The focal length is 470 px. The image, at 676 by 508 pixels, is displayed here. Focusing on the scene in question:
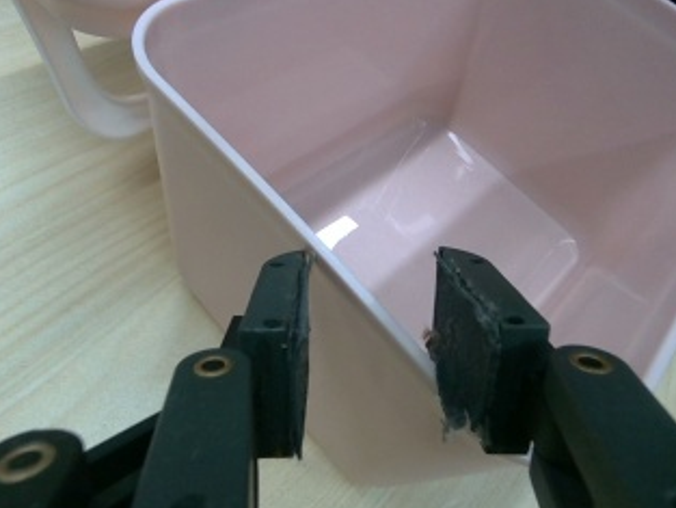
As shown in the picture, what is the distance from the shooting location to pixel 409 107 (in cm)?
29.8

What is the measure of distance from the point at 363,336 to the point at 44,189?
210 millimetres

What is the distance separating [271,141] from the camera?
0.235 meters

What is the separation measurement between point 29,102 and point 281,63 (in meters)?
0.156

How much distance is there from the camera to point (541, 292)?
0.268 metres

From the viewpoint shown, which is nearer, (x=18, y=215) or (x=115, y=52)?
(x=18, y=215)

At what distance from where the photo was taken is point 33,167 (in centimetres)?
24.0

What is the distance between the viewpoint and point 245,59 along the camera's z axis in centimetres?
19.2

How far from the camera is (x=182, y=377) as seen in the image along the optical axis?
6.6 centimetres

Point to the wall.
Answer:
(234,167)

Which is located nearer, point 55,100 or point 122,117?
point 122,117

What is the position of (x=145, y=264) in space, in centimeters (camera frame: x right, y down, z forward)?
(-9.4, 0.5, 22.8)

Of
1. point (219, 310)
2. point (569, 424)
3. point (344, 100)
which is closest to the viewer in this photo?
point (569, 424)

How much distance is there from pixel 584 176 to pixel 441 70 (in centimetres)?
10.3

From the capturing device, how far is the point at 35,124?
9.97 inches

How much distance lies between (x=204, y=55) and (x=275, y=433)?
149 mm

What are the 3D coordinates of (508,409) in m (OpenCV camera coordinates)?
(0.028, 0.025, 0.076)

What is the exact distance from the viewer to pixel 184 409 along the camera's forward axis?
0.197ft
